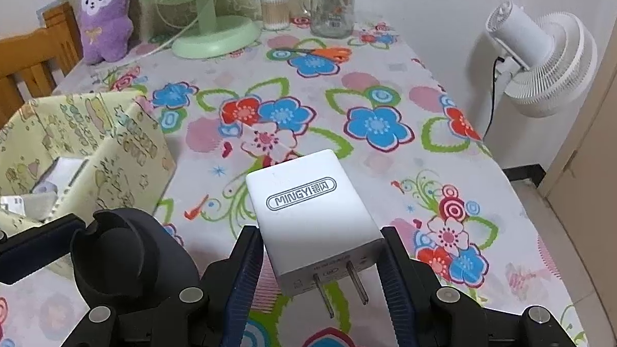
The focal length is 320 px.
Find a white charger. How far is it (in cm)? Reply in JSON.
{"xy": [320, 233], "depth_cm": 10.4}
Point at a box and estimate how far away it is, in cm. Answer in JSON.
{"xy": [127, 168], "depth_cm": 22.1}
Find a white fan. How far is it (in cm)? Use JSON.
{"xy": [550, 64], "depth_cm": 53.8}
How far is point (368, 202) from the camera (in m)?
0.28
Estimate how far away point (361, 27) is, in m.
0.60
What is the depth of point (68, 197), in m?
0.16
